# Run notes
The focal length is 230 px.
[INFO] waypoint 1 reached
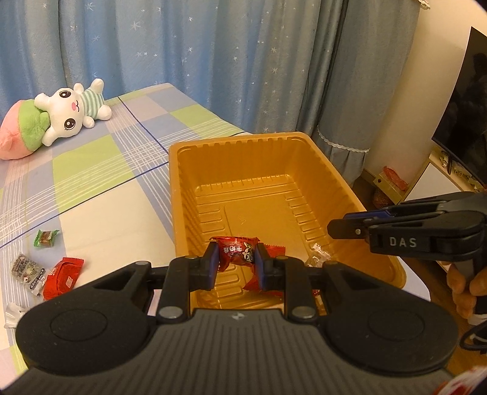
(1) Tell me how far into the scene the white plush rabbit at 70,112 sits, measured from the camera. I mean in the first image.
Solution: Maybe 0.384 m.
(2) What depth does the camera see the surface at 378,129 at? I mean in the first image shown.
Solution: It's about 1.095 m away.
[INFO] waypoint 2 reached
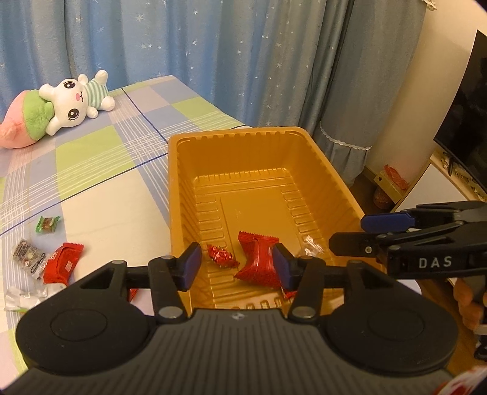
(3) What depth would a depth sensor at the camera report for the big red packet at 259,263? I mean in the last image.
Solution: 0.225 m, roughly.
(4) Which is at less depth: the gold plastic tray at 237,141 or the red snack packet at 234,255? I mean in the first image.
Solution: The red snack packet is closer.
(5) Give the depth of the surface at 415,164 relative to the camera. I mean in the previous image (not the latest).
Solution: Approximately 1.111 m.
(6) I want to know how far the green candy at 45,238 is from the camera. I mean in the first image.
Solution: Around 0.231 m.
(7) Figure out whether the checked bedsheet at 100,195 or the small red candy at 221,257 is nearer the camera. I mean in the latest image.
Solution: The small red candy sits closer.
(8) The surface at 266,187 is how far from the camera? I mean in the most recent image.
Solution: Roughly 0.346 m from the viewpoint.
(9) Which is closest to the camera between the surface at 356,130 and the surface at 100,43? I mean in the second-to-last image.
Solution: The surface at 100,43, it seems.
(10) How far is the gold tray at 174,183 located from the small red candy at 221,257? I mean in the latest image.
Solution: Around 0.098 m.
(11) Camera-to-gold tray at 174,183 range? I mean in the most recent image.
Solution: Depth: 0.251 m.
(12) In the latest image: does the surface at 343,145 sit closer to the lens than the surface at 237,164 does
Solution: No.
